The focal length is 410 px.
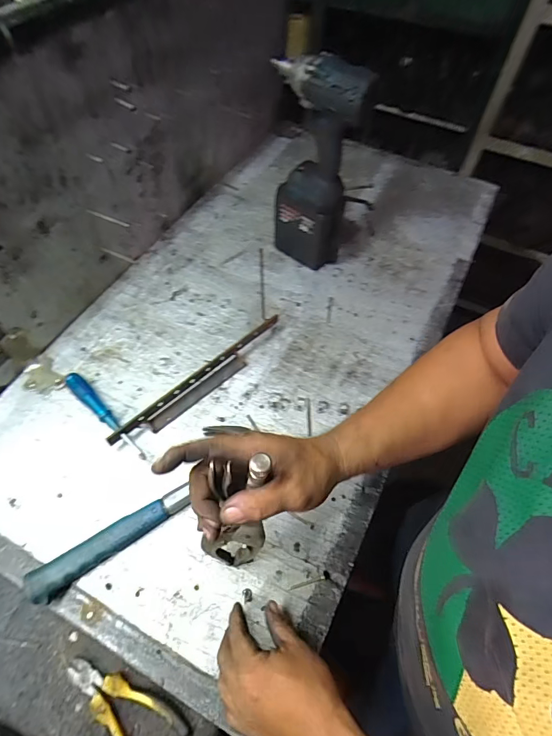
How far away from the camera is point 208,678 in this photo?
46.8cm

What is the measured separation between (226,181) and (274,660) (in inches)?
35.43

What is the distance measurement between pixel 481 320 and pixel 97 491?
53.4 cm

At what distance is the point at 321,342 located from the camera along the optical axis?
726mm

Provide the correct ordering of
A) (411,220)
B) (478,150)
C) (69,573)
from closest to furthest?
(69,573), (411,220), (478,150)

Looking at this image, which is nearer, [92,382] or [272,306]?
[92,382]

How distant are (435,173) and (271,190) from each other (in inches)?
18.10

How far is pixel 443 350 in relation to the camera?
442 mm

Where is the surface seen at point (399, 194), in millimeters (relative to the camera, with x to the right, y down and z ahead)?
(302, -426, 1009)

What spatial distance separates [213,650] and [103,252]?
0.62 metres

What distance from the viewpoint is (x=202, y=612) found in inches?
19.69

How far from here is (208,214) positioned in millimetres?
902

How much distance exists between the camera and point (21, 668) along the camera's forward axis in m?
0.49

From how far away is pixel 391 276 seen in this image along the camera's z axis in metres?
0.83

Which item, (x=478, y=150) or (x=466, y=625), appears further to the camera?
(x=478, y=150)

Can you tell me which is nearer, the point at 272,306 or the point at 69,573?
the point at 69,573

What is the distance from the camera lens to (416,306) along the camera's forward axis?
0.79 meters

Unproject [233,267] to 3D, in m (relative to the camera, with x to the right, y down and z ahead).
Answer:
(-0.085, -0.198, 0.814)

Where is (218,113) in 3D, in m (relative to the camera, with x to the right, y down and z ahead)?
(-0.116, -0.510, 0.825)

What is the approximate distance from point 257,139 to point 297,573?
3.219ft

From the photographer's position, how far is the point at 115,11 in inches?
19.75

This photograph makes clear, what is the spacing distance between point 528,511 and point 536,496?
1.1 cm

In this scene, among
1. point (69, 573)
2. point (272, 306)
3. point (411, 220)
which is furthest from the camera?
point (411, 220)
